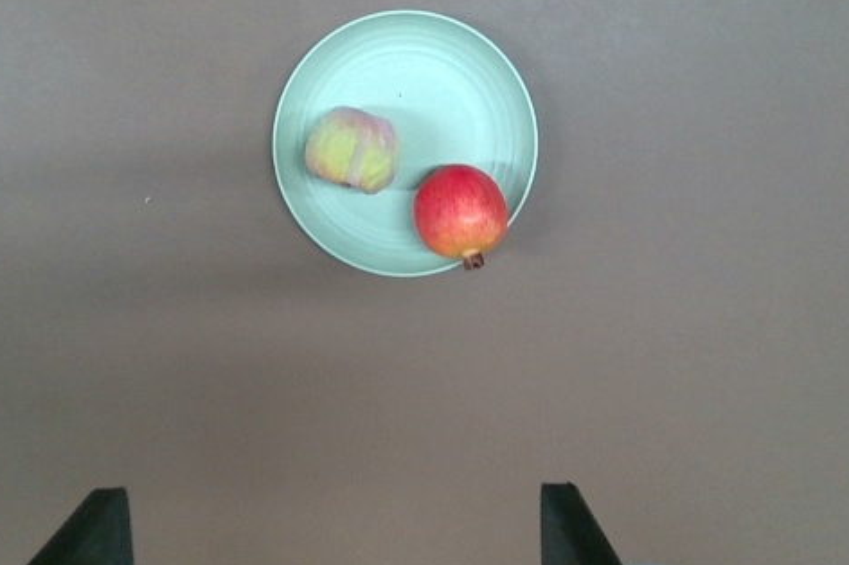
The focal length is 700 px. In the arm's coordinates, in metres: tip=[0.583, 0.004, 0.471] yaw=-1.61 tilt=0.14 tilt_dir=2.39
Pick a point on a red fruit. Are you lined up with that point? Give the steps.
Red fruit: pixel (459, 204)
Spot straight below the gripper: (413, 200)
Offset right in the picture ≈ 0.038 m
Offset up in the picture ≈ 0.001 m
Picture right, in the arm's axes = (cos(yaw), sin(yaw)) = (cos(-1.61), sin(-1.61)) = (-0.039, -0.999)
Picture up, in the arm's axes = (-sin(yaw), cos(yaw)) = (0.999, -0.039)
Move = offset right * picture right + offset up * picture up = 0.038 * (-0.039, -0.999) + 0.001 * (0.999, -0.039) = (0.000, -0.038) m
Goal = tip + move = (0.583, 0.004) + (0.000, -0.038) = (0.583, -0.034) m
Length of the move = sqrt(0.000^2 + (-0.038)^2) = 0.038 m
Lined up (within 0.02 m)? 0.038 >= 0.02, so no
